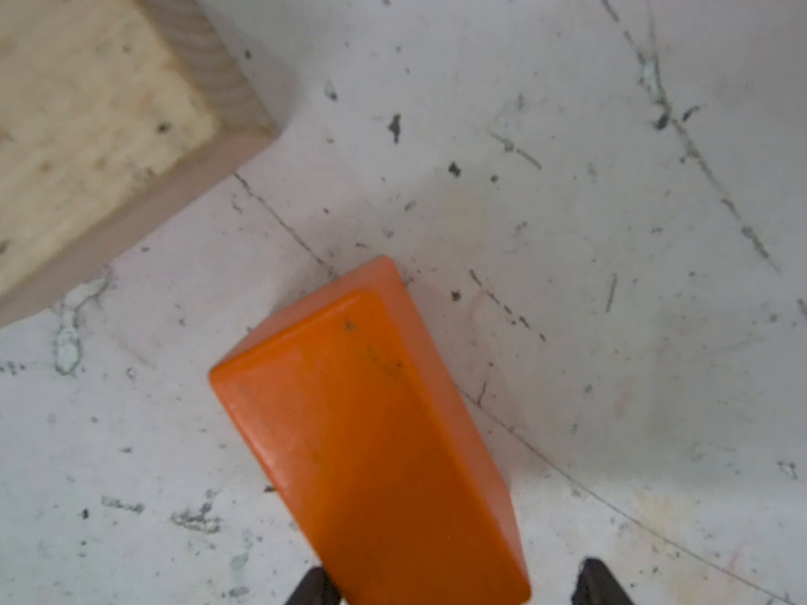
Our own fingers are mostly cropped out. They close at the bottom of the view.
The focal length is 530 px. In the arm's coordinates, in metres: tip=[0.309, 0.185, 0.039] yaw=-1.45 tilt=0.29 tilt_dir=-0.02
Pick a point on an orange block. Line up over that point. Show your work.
Orange block: pixel (335, 388)
Where the gripper would land: (453, 598)
Offset right in the picture: about -0.018 m
Offset up in the picture: about 0.040 m
Picture right, in the arm's axes = (cos(yaw), sin(yaw)) = (cos(-1.45), sin(-1.45)) = (0.121, -0.993)
Picture up, in the arm's axes = (-sin(yaw), cos(yaw)) = (0.993, 0.121)
Move = offset right * picture right + offset up * picture up = -0.018 * (0.121, -0.993) + 0.040 * (0.993, 0.121) = (0.038, 0.023) m
Target = tip + move = (0.309, 0.185) + (0.038, 0.023) = (0.347, 0.208) m
Distance to move = sqrt(0.038^2 + 0.023^2) = 0.044 m
Lined up before the move (within 0.02 m)? 0.044 >= 0.02, so no
